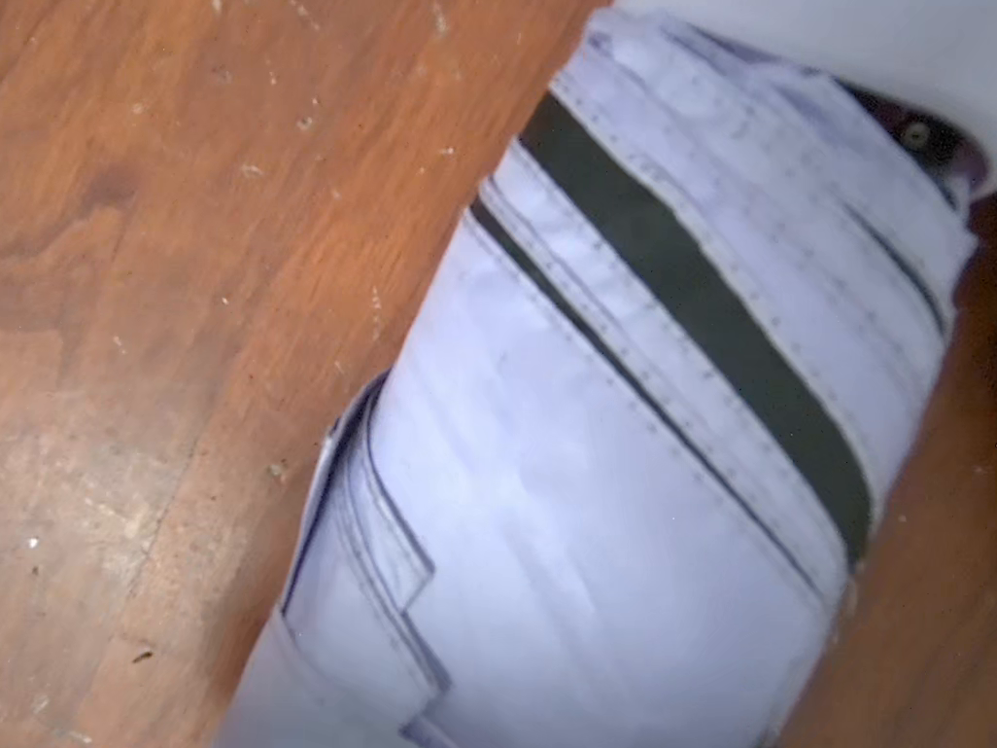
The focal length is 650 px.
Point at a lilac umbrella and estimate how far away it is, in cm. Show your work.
Position in the image: (586, 456)
Edges: (396, 361), (860, 557)
Apparent size = √((860 − 396)² + (557 − 361)²) = 504 px
Actual size ≈ 5.8 cm
Distance = focal length × actual size ÷ apparent size = 650 × 5.8 ÷ 504 = 7.5 cm
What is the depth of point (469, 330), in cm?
7.8
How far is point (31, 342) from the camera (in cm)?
11.3
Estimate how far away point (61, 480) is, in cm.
11.5
